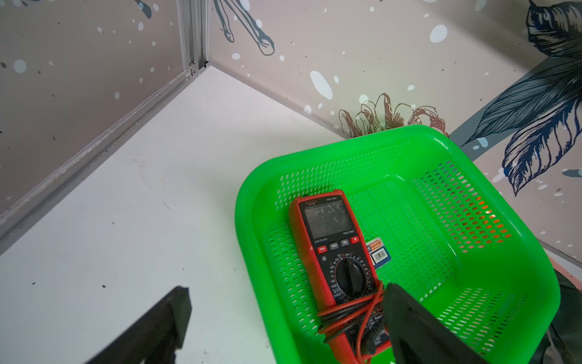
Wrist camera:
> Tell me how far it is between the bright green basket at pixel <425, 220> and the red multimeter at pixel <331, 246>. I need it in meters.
0.233 meters
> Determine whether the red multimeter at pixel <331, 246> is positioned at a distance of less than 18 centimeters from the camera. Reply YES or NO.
NO
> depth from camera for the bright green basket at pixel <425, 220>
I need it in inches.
Somewhere near 14.5 inches.
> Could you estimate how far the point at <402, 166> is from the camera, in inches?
That's 15.3 inches.
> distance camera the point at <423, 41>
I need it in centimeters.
Around 33.1 centimeters.
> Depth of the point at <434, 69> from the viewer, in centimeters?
Maybe 35.4 centimeters.
